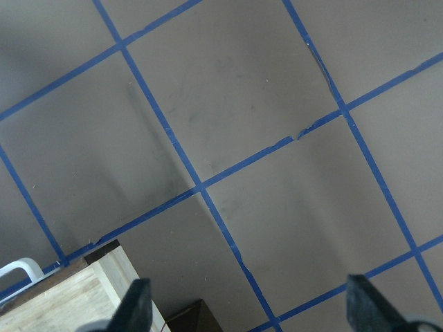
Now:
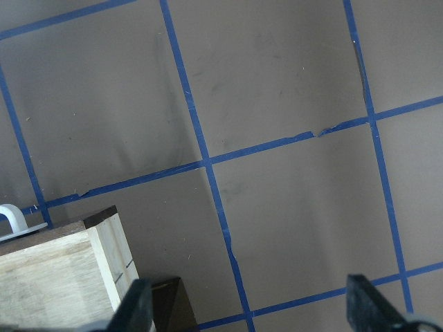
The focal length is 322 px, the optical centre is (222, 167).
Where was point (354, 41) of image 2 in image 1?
[307, 44]
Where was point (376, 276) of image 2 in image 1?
[389, 258]
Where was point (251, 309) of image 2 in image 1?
[276, 315]
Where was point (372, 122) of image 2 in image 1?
[345, 113]
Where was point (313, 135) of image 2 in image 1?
[292, 139]
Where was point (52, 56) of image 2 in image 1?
[42, 126]
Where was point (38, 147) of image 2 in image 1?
[48, 209]
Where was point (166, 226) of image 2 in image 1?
[177, 254]
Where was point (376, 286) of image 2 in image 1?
[392, 267]
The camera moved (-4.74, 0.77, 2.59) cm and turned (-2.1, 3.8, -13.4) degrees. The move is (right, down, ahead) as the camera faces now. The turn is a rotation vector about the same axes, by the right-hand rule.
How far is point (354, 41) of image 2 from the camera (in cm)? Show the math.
Same point in image 1: (307, 44)
Lens distortion: small
Corrected for the turn = (307, 44) rotated by (2.1, -3.8, 13.4) degrees = (313, 53)
Shift in x = 313 - 354 = -41 px
Pixels from centre = 313 - 222 = 91 px
Depth = (focal length * move right - pixels from centre * move ahead) / shift = (322 * (-4.74) - 91 * 2.59) / (-41) = (-1526.28 - 235.69) / (-41) = -1761.97 / (-41) = 43.0 cm
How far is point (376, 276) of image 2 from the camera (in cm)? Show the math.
Same point in image 1: (389, 258)
Lens distortion: small
Corrected for the turn = (389, 258) rotated by (2.1, -3.8, 13.4) degrees = (338, 275)
Shift in x = 338 - 376 = -38 px
Pixels from centre = 338 - 222 = 116 px
Depth = (focal length * move right - pixels from centre * move ahead) / shift = (322 * (-4.74) - 116 * 2.59) / (-38) = (-1526.28 - 300.44) / (-38) = -1826.72 / (-38) = 48.1 cm
